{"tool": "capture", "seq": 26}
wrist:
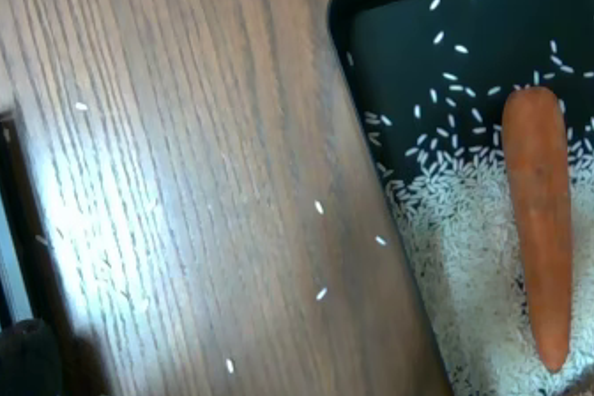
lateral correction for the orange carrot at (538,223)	3.7 in to the right
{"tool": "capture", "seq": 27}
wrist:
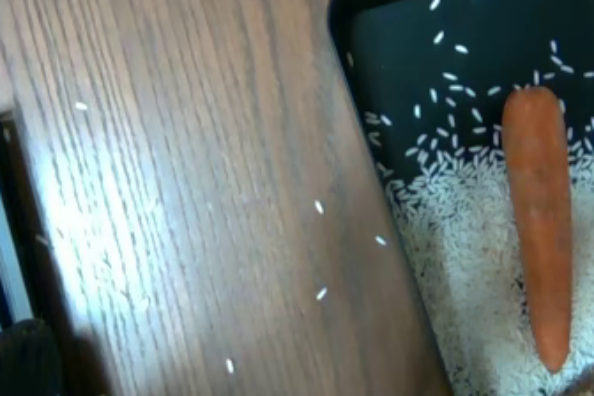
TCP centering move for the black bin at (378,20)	0.9 in to the right, 0.1 in up
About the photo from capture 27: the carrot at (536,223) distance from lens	10.2 in
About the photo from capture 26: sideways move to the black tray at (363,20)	0.6 in to the right
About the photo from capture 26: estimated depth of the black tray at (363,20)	11.0 in
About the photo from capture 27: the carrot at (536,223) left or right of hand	right
